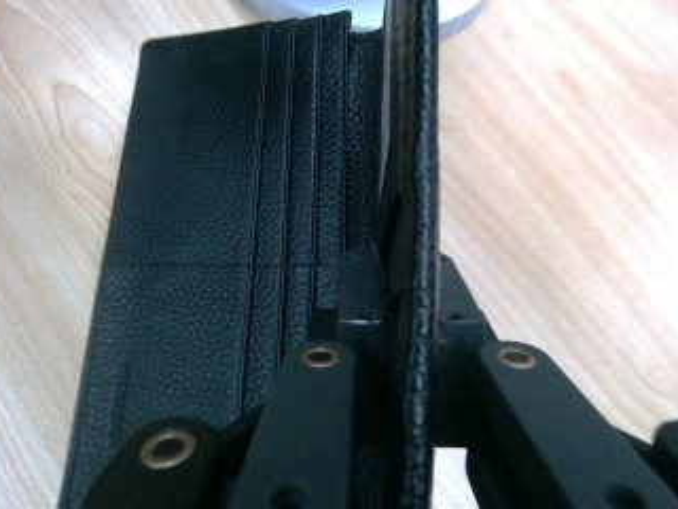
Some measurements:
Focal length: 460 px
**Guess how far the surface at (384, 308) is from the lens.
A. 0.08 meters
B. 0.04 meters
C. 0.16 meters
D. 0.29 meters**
A

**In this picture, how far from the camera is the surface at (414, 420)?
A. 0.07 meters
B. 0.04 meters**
A

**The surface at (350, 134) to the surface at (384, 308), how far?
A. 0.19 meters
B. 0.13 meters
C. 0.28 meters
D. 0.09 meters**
D

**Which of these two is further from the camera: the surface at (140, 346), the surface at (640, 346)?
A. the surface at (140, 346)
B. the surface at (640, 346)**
B

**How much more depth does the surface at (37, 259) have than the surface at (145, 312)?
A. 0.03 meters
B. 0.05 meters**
A

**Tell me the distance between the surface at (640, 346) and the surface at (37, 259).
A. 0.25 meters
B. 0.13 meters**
A

